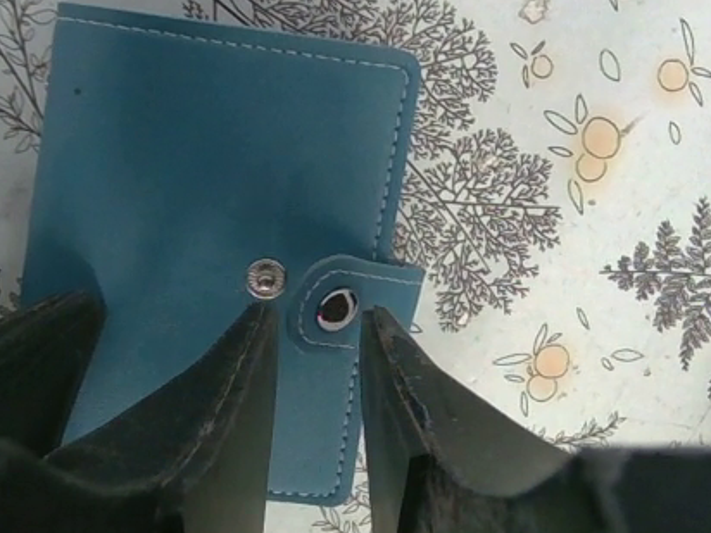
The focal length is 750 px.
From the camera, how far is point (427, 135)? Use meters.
Maybe 0.180 meters.

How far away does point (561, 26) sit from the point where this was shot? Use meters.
Roughly 0.180 meters from the viewpoint.

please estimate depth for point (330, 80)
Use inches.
Approximately 5.9 inches.

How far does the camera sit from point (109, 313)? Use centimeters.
15.8 centimeters.

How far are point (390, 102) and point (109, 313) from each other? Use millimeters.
Looks like 74 millimeters.

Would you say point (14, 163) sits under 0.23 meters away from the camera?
yes

